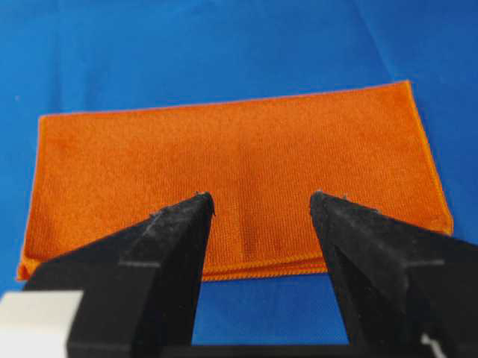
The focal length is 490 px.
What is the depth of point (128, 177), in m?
0.349
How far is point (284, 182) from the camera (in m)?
0.348
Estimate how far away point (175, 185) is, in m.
0.345
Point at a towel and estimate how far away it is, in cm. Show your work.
Pixel: (232, 180)
Opposite edges: (30, 208), (435, 170)
Apparent size = sqrt((435 - 30)^2 + (208 - 170)^2) = 407 px
Physical size ≈ 28.9 cm
Depth = focal length * physical size / apparent size = 490 * 28.9 / 407 = 34.8 cm
